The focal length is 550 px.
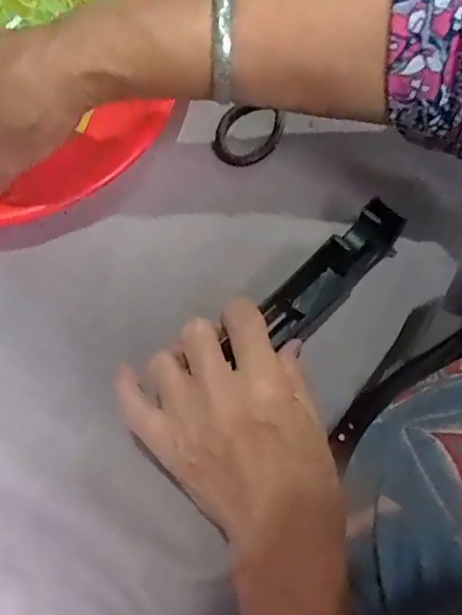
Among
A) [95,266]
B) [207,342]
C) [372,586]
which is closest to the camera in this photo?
[207,342]

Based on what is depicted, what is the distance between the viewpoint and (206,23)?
268 mm

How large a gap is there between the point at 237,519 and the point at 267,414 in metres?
0.053

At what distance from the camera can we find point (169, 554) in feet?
0.920

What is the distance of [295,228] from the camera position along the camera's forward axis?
0.364m

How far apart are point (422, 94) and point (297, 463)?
180mm

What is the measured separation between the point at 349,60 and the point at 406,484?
0.732 feet

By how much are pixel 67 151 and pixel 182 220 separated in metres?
0.089

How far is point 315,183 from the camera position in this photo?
0.384 meters

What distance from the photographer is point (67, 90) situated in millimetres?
273

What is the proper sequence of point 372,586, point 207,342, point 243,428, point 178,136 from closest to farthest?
point 243,428, point 207,342, point 372,586, point 178,136

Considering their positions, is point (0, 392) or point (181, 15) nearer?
point (181, 15)

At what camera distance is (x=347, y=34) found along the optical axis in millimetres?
266

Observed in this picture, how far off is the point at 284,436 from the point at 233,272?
0.441 feet

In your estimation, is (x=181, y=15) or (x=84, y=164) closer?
(x=181, y=15)

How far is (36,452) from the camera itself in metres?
0.293

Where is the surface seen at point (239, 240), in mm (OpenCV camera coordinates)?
(4, -41, 361)

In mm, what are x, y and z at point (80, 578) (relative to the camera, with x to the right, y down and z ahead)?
(-80, 144, 275)

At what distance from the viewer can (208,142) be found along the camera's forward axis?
1.253ft

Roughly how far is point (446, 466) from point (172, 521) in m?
0.153

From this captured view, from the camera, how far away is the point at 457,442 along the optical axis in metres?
0.318

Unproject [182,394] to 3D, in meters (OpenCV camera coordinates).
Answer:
(-0.024, 0.043, 0.269)
